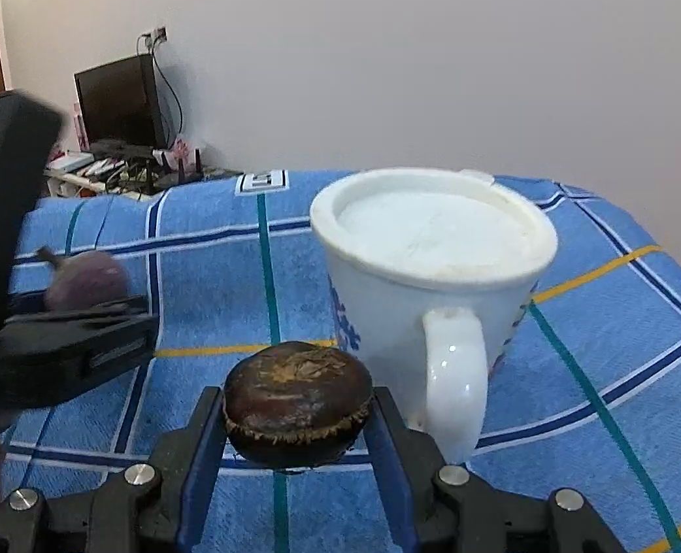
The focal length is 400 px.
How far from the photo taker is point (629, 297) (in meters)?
0.19

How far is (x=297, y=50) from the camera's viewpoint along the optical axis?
45.29 inches

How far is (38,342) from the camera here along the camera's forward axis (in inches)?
3.67

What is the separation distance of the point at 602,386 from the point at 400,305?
0.13 metres

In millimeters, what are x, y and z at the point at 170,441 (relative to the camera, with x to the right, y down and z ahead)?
(-37, 37, 78)

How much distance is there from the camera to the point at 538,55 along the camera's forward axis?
0.79 m

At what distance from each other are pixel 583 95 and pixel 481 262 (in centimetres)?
95.5

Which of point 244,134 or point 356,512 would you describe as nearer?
point 356,512

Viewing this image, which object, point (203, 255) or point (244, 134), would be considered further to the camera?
point (244, 134)

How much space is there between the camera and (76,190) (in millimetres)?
1776

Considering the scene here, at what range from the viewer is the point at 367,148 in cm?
120.1

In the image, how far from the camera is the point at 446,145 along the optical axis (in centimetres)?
105.5

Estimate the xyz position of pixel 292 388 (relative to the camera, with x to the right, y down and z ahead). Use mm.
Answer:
(-12, 29, 100)

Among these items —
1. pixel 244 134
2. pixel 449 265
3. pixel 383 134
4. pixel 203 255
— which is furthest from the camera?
pixel 244 134

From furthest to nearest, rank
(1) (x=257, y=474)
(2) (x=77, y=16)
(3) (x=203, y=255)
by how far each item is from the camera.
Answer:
(2) (x=77, y=16) > (3) (x=203, y=255) > (1) (x=257, y=474)

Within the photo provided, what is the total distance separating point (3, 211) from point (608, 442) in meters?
0.25

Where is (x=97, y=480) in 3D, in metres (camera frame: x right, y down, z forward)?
(-0.110, 0.094, 0.142)

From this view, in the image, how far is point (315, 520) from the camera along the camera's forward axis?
0.453ft

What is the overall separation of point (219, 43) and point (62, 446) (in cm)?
153.2

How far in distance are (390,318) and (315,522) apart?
87 millimetres

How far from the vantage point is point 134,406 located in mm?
184

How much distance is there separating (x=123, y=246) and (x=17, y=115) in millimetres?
187
